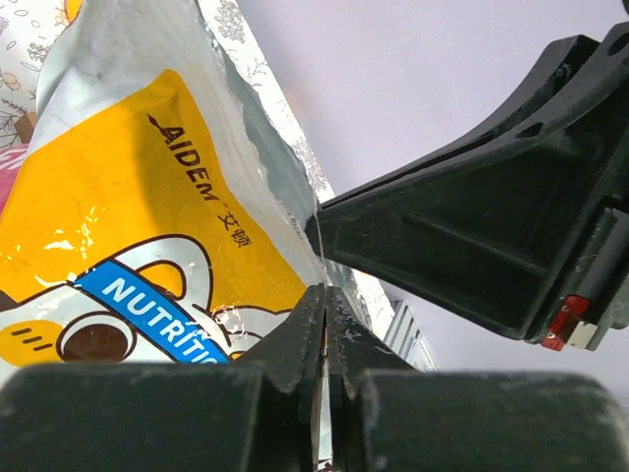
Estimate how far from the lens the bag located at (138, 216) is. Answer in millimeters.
149 millimeters
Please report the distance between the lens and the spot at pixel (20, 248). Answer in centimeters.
14.3 centimeters
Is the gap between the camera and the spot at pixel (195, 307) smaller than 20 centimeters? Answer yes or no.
yes
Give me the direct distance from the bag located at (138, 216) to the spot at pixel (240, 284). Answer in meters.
0.044 meters
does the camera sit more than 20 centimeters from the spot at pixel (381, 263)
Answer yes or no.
no
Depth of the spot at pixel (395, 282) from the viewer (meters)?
0.145 meters
